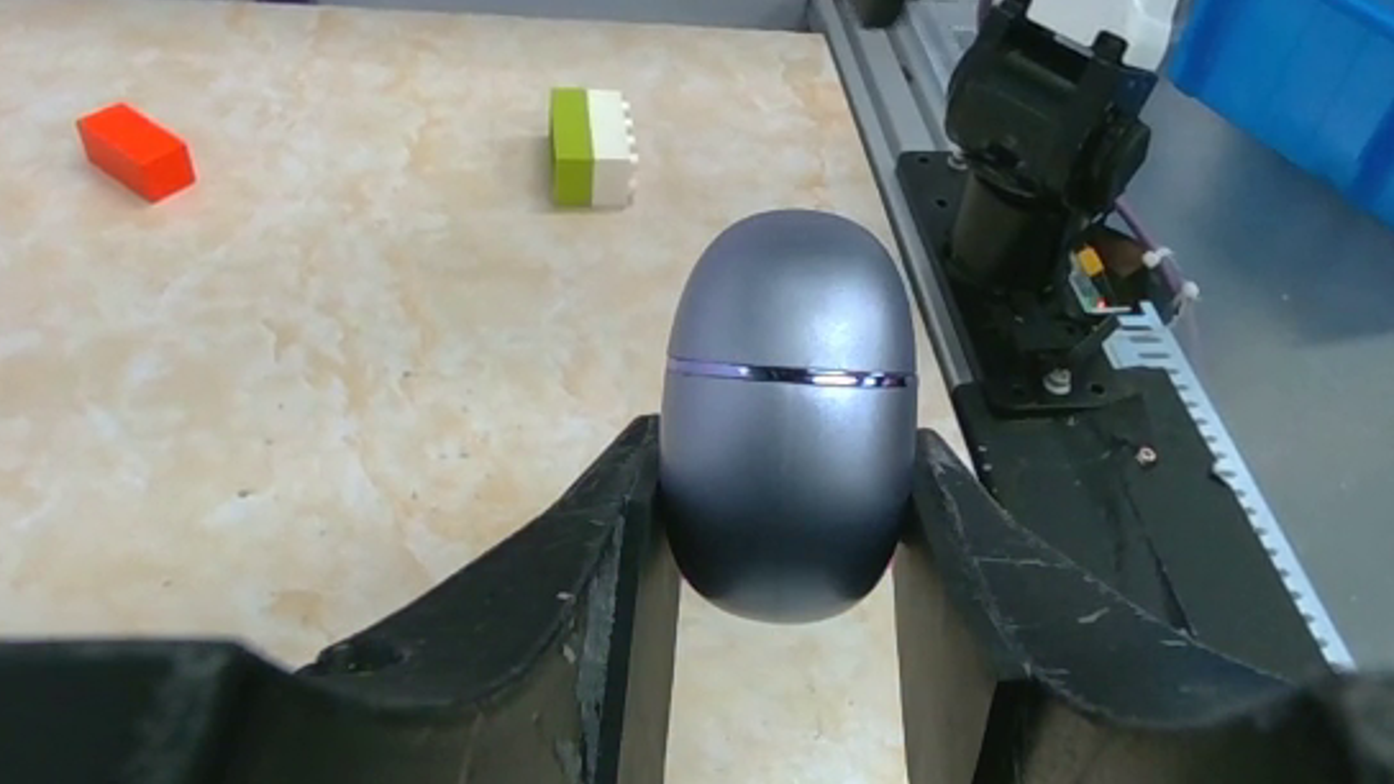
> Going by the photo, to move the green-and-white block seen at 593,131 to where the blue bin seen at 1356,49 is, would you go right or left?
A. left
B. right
B
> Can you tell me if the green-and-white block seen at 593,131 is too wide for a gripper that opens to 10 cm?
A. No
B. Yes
A
